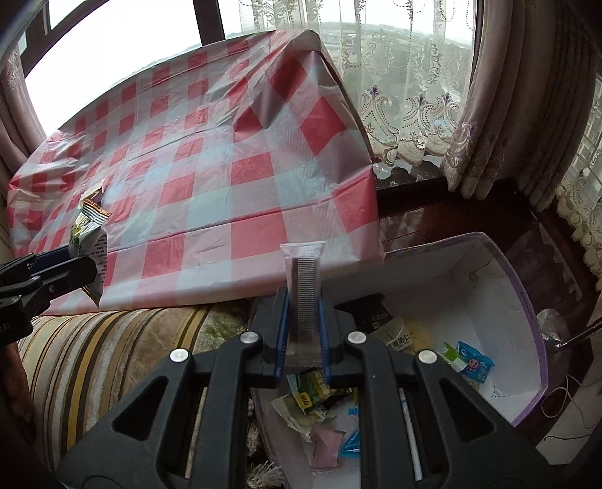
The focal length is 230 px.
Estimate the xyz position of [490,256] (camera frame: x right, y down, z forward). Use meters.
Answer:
(0.244, 0.029, 0.233)

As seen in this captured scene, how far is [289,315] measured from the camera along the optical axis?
11.4cm

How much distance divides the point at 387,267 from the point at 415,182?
0.930 meters

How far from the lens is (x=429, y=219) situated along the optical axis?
1009 millimetres

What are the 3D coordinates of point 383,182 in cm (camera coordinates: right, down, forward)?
(37.0, -24.1, 103.0)

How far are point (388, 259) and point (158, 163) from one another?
0.397 m

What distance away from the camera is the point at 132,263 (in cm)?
21.8

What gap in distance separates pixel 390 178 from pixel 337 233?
0.949m

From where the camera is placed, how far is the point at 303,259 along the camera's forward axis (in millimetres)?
122

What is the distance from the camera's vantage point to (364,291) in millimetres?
292

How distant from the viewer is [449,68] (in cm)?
61.8

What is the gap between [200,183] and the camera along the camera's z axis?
287mm

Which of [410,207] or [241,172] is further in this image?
[410,207]

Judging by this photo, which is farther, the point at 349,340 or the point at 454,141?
the point at 454,141

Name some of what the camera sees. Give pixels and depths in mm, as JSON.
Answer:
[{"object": "white box", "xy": [500, 286], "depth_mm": 218}, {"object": "dark ridged biscuit", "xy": [304, 286], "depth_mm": 118}]

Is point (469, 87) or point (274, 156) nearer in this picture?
point (274, 156)

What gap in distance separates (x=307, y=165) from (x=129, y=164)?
0.384 m

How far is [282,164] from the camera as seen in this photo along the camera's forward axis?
28.7 cm
